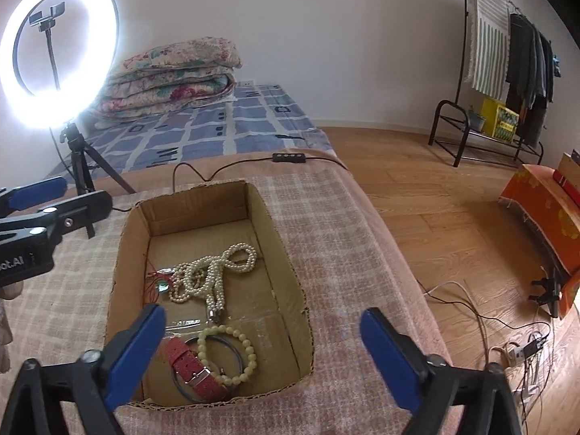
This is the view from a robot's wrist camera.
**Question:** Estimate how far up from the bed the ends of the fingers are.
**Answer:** about 12.1 cm

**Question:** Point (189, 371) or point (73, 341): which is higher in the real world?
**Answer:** point (189, 371)

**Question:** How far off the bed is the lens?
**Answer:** about 23.8 cm

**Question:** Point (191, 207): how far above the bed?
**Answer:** about 3.7 cm

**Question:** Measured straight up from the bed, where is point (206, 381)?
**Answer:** about 5.5 cm

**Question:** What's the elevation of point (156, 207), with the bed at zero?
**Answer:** about 4.9 cm

